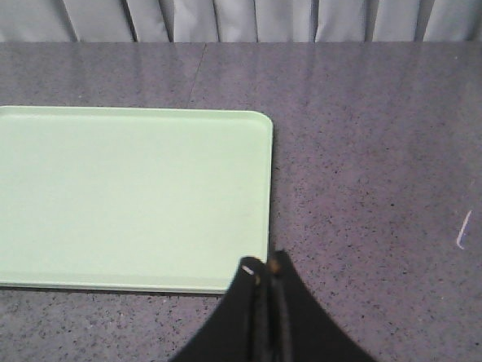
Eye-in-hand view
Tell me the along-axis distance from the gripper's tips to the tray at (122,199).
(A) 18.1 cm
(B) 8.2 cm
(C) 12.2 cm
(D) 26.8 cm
(D)
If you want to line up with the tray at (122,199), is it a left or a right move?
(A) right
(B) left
(B)
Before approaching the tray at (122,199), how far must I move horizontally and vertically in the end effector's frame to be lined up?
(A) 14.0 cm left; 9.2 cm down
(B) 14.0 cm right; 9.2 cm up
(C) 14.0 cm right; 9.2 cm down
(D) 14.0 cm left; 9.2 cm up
(A)
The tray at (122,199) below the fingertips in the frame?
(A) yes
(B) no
(B)
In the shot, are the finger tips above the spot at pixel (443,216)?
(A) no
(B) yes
(A)
